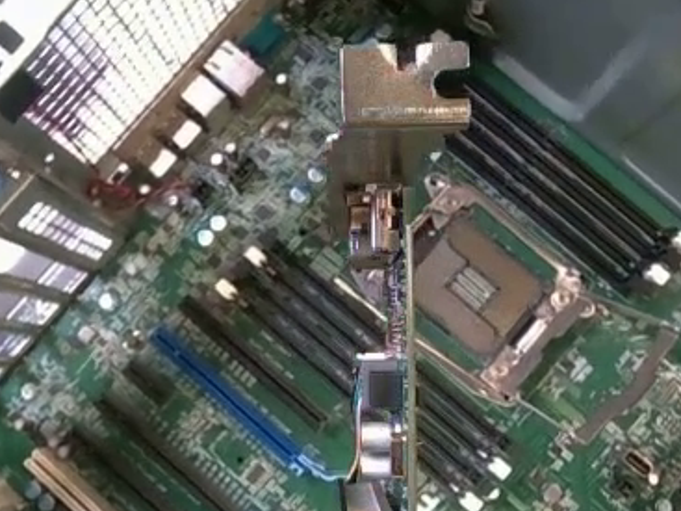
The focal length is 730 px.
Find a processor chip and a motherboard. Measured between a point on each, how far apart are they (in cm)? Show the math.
Processor chip: pixel (475, 288), depth ≈ 34.8 cm
Motherboard: pixel (603, 361), depth ≈ 33.9 cm
Difference in the image plane ≈ 6.7 cm
Depth difference = 34.8 − 33.9 = 0.9 cm
Distance = √(difference in the image plane² + depth difference²) = √(6.7² + 0.9²) = 6.8 cm
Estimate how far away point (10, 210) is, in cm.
25.3
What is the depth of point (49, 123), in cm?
27.3
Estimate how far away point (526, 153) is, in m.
0.348
